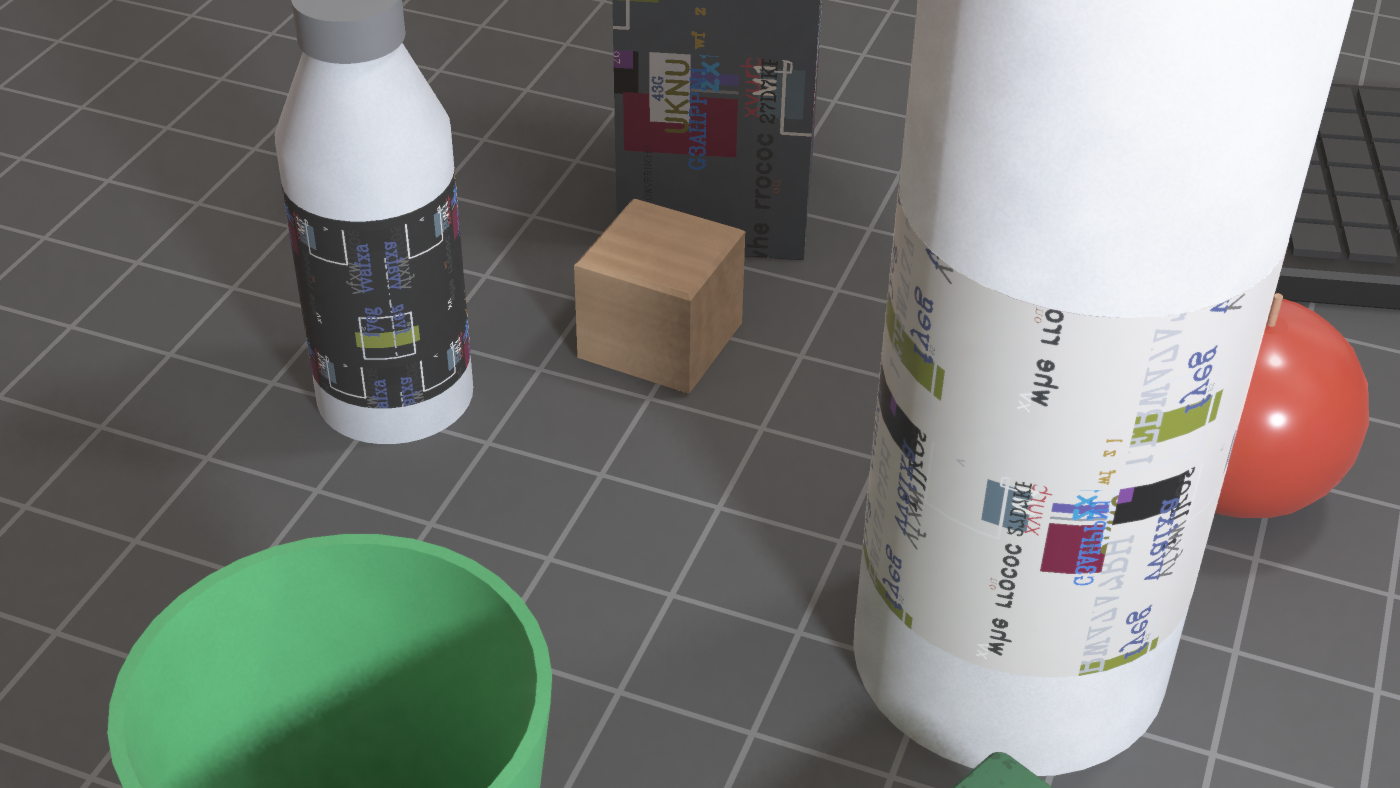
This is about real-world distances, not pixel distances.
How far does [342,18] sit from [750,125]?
0.170 meters

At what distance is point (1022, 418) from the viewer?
0.414 metres

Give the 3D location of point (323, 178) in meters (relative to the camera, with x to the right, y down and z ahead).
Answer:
(-0.106, -0.061, 0.523)

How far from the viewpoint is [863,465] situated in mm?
583

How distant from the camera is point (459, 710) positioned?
1.378ft

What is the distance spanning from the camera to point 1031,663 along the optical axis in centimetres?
46.4

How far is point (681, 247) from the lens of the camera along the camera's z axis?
1.966ft

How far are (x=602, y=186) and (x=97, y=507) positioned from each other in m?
0.227

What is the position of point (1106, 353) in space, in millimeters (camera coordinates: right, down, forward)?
(87, -9, 398)

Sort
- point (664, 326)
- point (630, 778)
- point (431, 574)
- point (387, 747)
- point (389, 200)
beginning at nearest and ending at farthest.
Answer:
point (431, 574) → point (387, 747) → point (630, 778) → point (389, 200) → point (664, 326)

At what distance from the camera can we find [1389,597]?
1.783 feet

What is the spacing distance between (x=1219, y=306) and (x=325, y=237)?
262 mm

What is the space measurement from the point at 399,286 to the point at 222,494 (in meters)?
0.087

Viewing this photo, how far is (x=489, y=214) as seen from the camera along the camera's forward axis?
68.2 centimetres

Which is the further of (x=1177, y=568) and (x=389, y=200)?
(x=389, y=200)

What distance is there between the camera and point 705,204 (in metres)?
0.651

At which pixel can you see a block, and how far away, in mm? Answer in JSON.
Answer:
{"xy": [659, 294], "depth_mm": 585}

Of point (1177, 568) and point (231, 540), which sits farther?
point (231, 540)
